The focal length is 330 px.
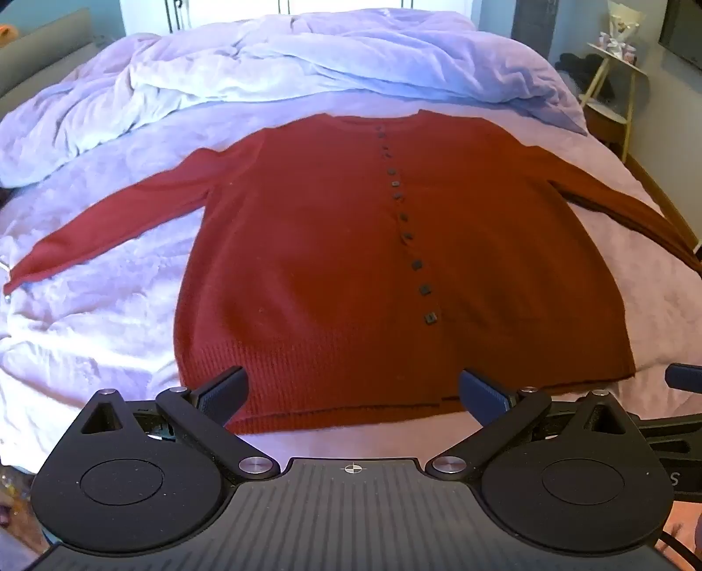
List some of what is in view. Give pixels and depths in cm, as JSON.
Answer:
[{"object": "single red button-front knit cardigan", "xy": [307, 264], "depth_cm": 30.7}]

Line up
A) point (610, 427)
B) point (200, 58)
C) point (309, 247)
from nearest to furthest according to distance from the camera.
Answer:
point (610, 427) < point (309, 247) < point (200, 58)

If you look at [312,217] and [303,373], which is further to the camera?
[312,217]

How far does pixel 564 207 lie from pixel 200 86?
2.577 ft

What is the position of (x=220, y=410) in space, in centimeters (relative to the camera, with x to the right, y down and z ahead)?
(-4.6, 4.2, 10.3)

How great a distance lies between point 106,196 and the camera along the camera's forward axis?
1.312ft

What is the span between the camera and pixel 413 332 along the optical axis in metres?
0.263

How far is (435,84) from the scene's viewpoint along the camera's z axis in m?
0.582

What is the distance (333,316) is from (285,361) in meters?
0.054

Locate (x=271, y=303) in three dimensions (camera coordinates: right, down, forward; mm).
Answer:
(-71, 12, 283)

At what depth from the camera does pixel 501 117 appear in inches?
21.85

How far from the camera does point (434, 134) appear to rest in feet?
1.572

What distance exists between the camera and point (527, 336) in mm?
261

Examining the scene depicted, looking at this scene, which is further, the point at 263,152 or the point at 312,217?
the point at 263,152

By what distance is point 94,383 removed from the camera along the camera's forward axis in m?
0.245

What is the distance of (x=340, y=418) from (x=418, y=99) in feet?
2.140

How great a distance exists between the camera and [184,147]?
1.627ft

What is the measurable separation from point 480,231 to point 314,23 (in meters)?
0.988
